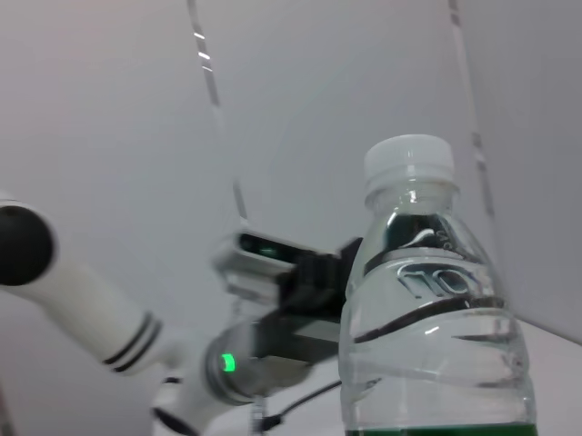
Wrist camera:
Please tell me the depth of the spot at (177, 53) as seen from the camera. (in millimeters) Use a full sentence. The distance from the camera to the spot at (177, 53) is 794 mm.
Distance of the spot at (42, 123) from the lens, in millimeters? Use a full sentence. Looking through the camera, the spot at (42, 123) is about 773 mm away.
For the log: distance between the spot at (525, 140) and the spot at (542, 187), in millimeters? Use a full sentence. The distance of the spot at (525, 140) from the spot at (542, 187) is about 71 mm.
